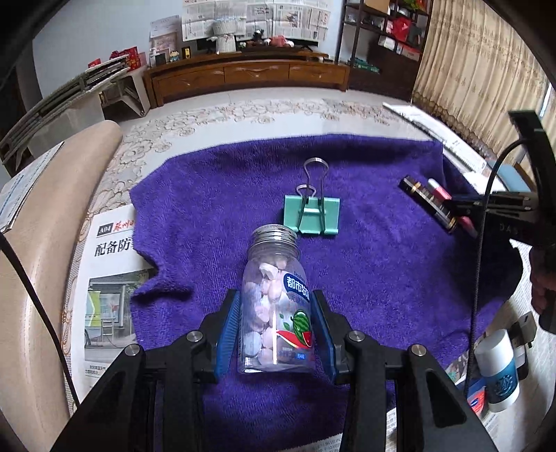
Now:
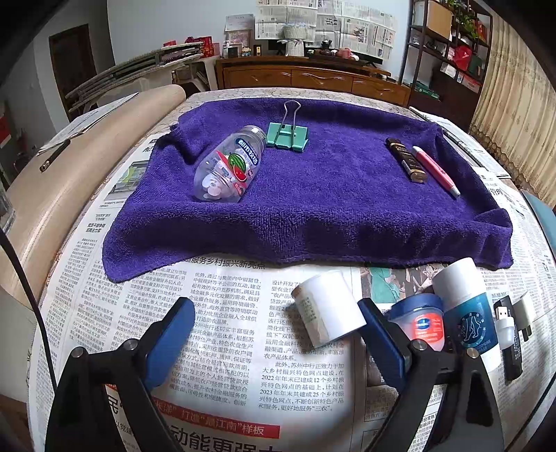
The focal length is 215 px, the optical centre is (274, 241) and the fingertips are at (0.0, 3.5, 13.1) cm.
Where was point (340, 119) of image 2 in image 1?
[348, 156]
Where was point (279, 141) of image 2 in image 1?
[305, 226]
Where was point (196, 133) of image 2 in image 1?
[175, 237]
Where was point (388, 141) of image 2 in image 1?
[407, 182]
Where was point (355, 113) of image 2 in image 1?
[365, 147]
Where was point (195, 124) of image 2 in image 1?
[169, 223]
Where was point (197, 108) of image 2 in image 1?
[156, 177]
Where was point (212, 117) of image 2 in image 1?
[185, 189]
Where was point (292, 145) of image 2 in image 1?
[323, 229]
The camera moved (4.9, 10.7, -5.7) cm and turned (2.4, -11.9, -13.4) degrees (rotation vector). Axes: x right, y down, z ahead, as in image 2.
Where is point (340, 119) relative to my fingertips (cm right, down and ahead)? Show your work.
Same point in image 1: (348, 156)
Lens distortion: large, but it mostly cancels out here
Corrected for the turn = (348, 156) rotated by (-2.4, 11.9, 13.4) degrees = (420, 184)
Parallax in x = 420 − 340 = 80 px
Pixels from centre = 420 − 274 = 146 px
Depth = (focal length × move right − pixels from centre × move ahead) / parallax = (215 × 4.9 − 146 × (-5.7)) / 80 = (1053.5 − (-832.2)) / 80 = 1885.7 / 80 = 23.6 cm
Right of the camera ≈ 8.5 cm
Down from the camera ≈ -15.9 cm
From the fingertips = (right, down, depth) − fingertips = (8.5, -15.9, 23.6) − (0.0, 3.5, 13.1) = (8.5, -19.4, 10.5) cm
Between the fingers? no
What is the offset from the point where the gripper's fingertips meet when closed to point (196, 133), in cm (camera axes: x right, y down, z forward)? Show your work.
Same point in image 1: (175, 237)
Lens distortion: too large to triangulate
Estimated depth ≈ 19.7 cm
Right of the camera ≈ -8.4 cm
Down from the camera ≈ -11.6 cm
From the fingertips = (right, down, depth) − fingertips = (-8.4, -11.6, 19.7) − (0.0, 3.5, 13.1) = (-8.4, -15.1, 6.6) cm
Between the fingers? no
